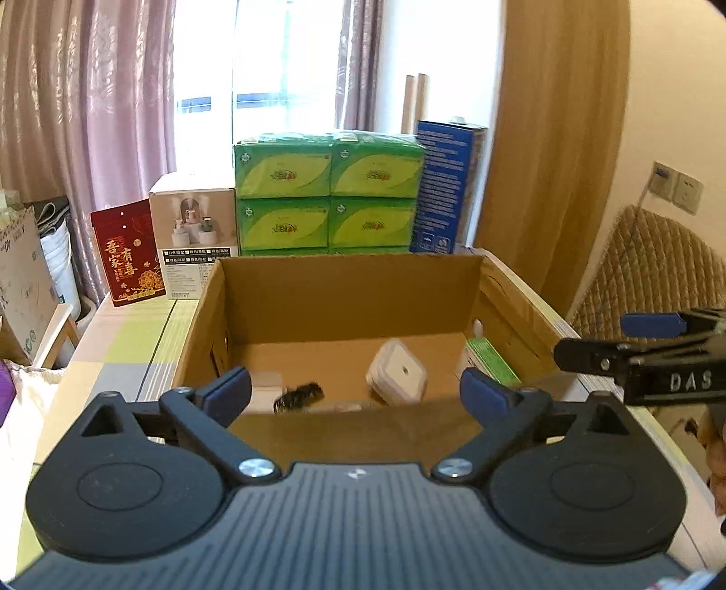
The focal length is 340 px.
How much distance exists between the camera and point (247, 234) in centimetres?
46.6

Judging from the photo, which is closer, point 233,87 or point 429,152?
point 429,152

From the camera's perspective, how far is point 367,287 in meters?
0.41

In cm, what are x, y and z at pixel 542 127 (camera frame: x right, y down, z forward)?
(42.5, -37.0, 62.7)

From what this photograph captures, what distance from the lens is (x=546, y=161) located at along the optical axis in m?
0.68

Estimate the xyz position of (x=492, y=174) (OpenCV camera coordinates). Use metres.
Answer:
(0.294, -0.248, 0.661)

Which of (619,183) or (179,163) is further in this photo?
(179,163)

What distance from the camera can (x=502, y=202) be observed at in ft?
2.31

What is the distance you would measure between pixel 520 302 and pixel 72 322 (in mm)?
1433

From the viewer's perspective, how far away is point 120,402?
0.07 meters

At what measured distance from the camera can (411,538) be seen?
42 millimetres

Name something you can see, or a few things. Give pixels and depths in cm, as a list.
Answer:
- box [349, 291]: 40.8 cm

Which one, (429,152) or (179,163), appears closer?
(429,152)

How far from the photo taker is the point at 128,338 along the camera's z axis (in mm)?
405

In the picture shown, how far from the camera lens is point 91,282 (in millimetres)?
1234

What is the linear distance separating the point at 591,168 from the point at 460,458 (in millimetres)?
979

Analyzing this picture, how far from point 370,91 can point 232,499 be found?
143.5 centimetres

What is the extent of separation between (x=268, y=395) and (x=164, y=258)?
272 millimetres
